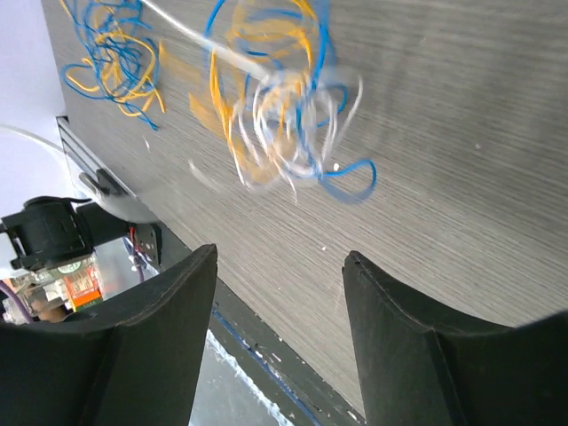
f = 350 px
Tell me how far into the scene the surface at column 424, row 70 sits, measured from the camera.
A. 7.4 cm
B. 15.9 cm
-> B.
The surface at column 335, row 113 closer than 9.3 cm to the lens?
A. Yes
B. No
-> B.
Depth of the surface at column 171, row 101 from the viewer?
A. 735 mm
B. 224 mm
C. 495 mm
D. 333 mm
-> D.
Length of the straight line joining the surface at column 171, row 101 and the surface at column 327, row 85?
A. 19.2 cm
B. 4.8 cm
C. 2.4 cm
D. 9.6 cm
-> A.
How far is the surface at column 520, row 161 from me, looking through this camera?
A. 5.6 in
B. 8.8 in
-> A.
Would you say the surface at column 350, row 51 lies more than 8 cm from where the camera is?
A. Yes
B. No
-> A.
